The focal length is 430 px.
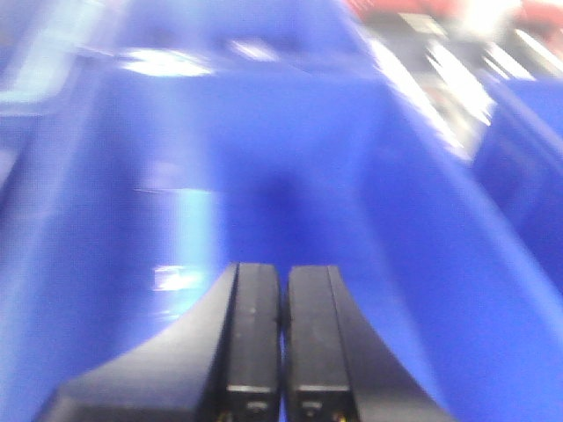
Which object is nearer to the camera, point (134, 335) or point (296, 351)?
point (296, 351)

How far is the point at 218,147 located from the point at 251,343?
47.1 cm

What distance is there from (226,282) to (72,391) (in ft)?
0.17

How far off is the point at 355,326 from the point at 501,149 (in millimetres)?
496

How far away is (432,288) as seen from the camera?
1.353 ft

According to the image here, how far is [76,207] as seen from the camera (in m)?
0.36

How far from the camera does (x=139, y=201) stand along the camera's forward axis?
553mm

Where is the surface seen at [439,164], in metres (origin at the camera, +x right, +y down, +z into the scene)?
(0.157, -0.025, 0.406)

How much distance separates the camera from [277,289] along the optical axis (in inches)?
4.37

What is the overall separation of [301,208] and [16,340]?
381 mm

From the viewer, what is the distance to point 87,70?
47.1 cm

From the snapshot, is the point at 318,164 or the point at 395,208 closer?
the point at 395,208

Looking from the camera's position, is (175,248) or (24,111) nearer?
(24,111)

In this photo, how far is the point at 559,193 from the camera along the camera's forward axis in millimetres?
423

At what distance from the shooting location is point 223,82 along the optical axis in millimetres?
496

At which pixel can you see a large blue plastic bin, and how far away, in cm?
[265, 176], 58.7 cm

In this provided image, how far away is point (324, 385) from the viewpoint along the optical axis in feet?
0.24

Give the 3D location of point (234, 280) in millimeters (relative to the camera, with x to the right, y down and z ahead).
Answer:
(-9, 23, 111)
